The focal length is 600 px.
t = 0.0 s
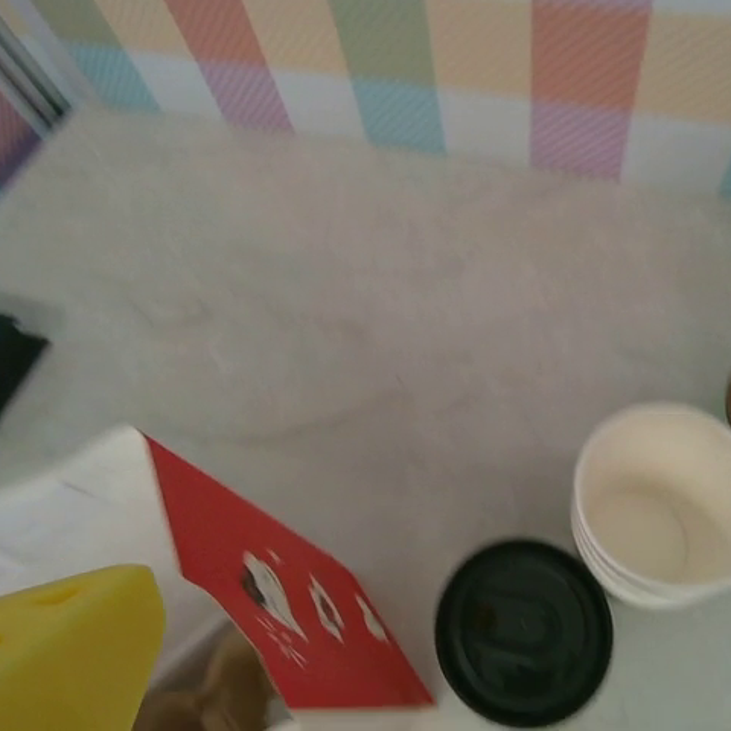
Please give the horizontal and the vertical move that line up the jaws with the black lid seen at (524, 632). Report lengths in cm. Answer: right 3.5 and down 17.0
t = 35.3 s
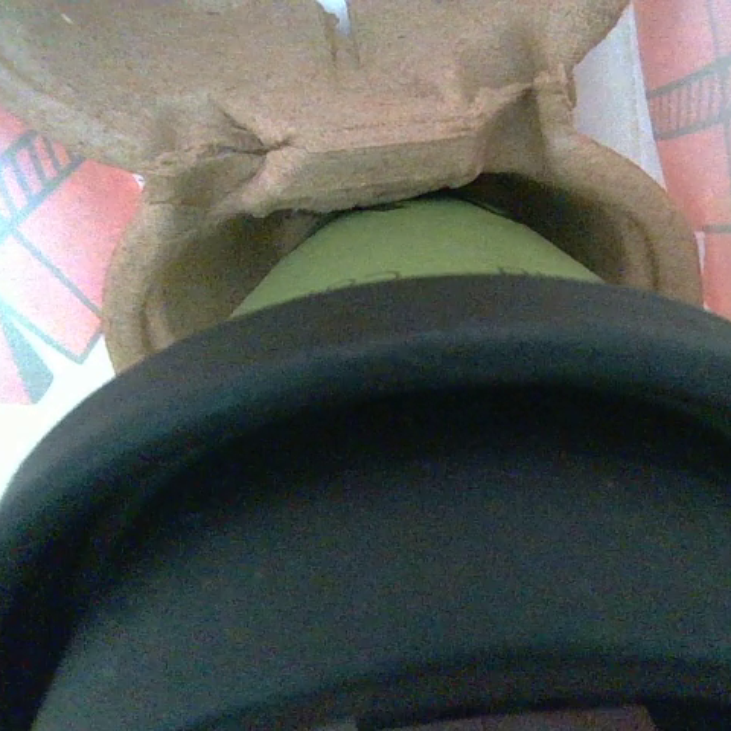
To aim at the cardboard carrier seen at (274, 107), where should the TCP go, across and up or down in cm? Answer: left 3.5 and up 6.7
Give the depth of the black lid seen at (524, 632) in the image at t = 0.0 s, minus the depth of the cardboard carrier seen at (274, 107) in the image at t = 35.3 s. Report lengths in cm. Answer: 17.2
